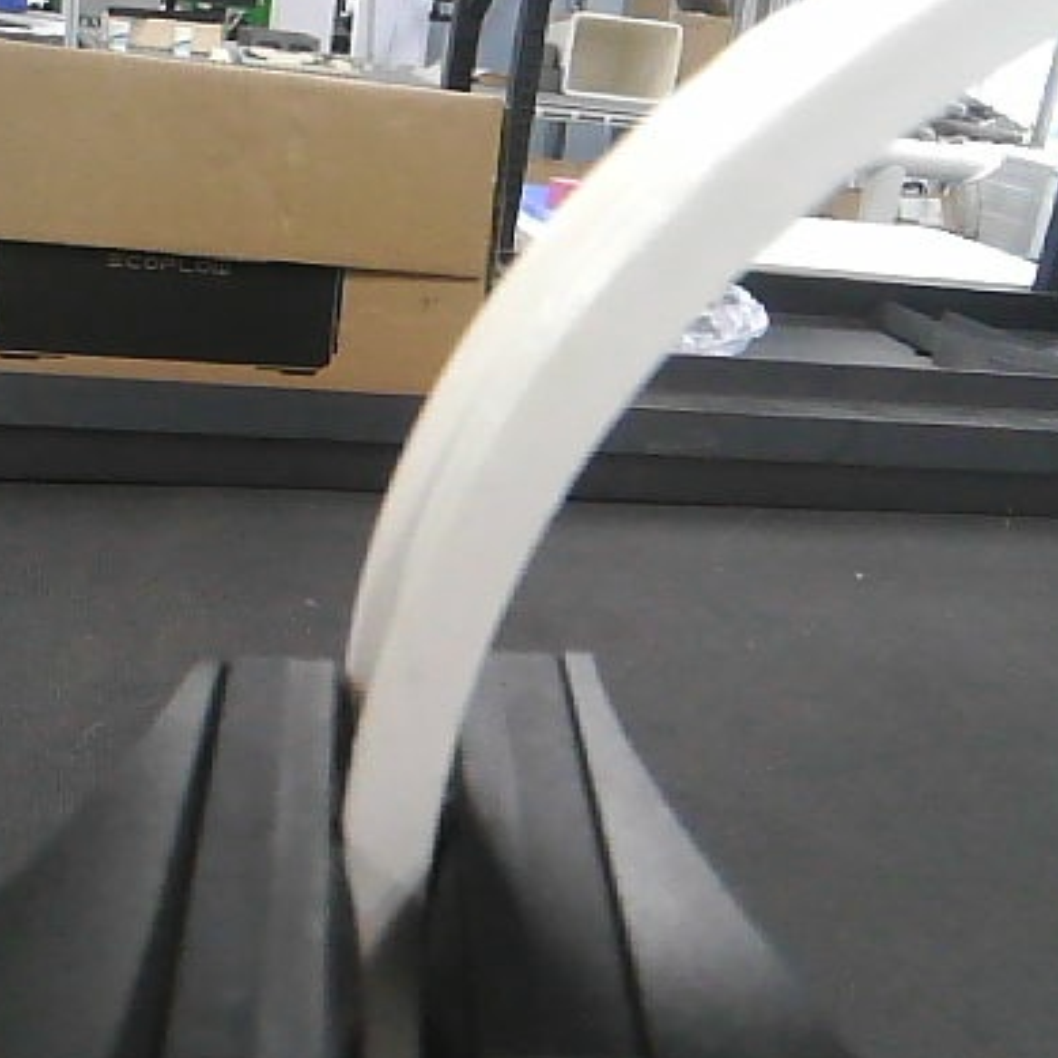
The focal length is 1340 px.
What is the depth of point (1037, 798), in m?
0.692
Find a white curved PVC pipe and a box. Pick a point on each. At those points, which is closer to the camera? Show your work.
White curved PVC pipe: at (811, 93), depth ≈ 7.8 cm
Box: at (20, 205), depth ≈ 89.5 cm
Comparison: 7.8 < 89.5
Closer: white curved PVC pipe
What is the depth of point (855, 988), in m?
0.547
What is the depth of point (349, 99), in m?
0.923
